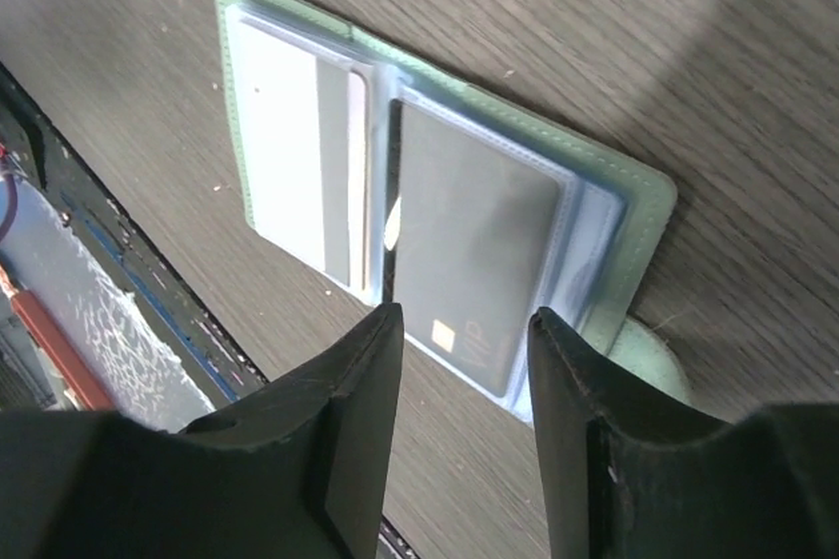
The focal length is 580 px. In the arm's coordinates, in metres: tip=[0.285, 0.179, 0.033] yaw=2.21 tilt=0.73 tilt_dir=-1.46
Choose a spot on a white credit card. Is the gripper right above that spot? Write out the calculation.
White credit card: pixel (282, 134)
Going straight down, the gripper lands at: (502, 284)
Error right in the picture ~ -0.086 m
Error up in the picture ~ 0.027 m
Picture right, in the arm's axes = (cos(yaw), sin(yaw)) = (cos(2.21), sin(2.21)) = (-0.597, 0.803)
Picture up, in the arm's axes = (-sin(yaw), cos(yaw)) = (-0.803, -0.597)
Move = error right * picture right + error up * picture up = -0.086 * (-0.597, 0.803) + 0.027 * (-0.803, -0.597) = (0.030, -0.085) m
New position = tip + move = (0.285, 0.179) + (0.030, -0.085) = (0.315, 0.094) m
Distance to move = sqrt(0.030**2 + (-0.085)**2) = 0.090 m
Lined up (within 0.02 m)? 0.090 >= 0.02, so no
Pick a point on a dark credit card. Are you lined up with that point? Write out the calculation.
Dark credit card: pixel (475, 227)
Going straight down, the gripper lands at: (502, 284)
Error right in the picture ~ -0.009 m
Error up in the picture ~ 0.016 m
Picture right, in the arm's axes = (cos(yaw), sin(yaw)) = (cos(2.21), sin(2.21)) = (-0.597, 0.803)
Picture up, in the arm's axes = (-sin(yaw), cos(yaw)) = (-0.803, -0.597)
Move = error right * picture right + error up * picture up = -0.009 * (-0.597, 0.803) + 0.016 * (-0.803, -0.597) = (-0.007, -0.017) m
New position = tip + move = (0.285, 0.179) + (-0.007, -0.017) = (0.278, 0.162) m
Distance to move = sqrt((-0.007)**2 + (-0.017)**2) = 0.018 m
Lined up (within 0.02 m)? 0.018 < 0.02, so yes
